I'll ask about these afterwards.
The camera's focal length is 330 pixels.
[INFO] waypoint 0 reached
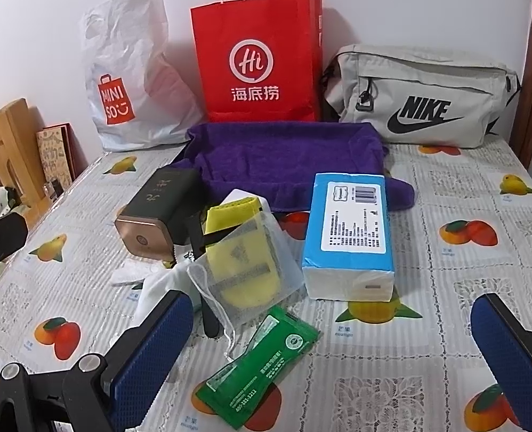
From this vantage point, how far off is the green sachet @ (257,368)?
0.285 meters
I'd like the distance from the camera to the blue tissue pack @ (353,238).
0.323 meters
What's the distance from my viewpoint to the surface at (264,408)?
0.255 meters
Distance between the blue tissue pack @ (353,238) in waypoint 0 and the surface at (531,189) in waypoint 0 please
0.374 meters
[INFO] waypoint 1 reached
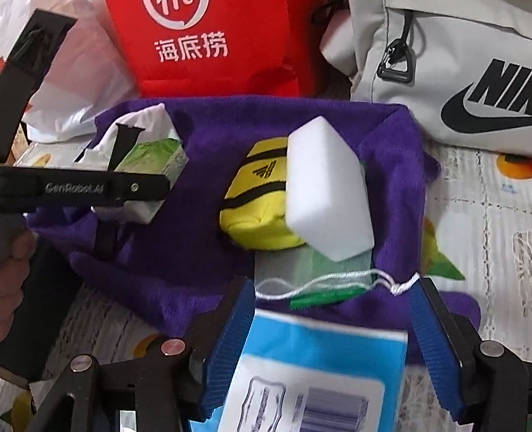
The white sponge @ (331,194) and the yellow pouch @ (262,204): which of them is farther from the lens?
the yellow pouch
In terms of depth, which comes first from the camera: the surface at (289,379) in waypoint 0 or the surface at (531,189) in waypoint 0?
the surface at (289,379) in waypoint 0
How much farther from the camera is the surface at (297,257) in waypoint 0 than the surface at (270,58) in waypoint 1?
0.107 meters
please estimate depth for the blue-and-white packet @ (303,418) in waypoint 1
0.115 meters
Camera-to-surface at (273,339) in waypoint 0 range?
0.304 meters
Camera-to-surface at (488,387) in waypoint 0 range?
0.219 meters
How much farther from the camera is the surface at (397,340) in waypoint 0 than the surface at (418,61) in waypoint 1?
0.055 meters
